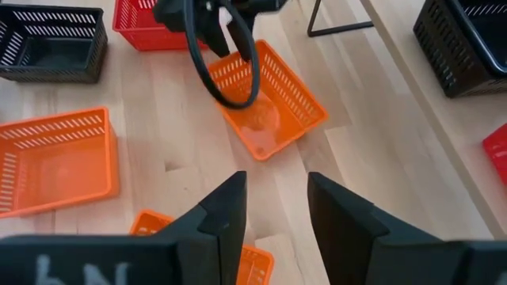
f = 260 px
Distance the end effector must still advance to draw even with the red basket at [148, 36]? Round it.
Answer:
33 cm
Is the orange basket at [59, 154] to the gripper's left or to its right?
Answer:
left
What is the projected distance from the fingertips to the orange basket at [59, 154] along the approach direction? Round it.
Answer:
23 cm
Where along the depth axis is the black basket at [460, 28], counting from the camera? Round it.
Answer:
21 cm
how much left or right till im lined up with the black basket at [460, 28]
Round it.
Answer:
right 16 cm
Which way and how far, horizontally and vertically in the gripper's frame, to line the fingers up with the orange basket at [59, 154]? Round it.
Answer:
left 28 cm, then down 8 cm
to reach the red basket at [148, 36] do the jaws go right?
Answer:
no
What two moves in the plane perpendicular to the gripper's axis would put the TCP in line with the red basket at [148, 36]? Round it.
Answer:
left 17 cm, then up 7 cm
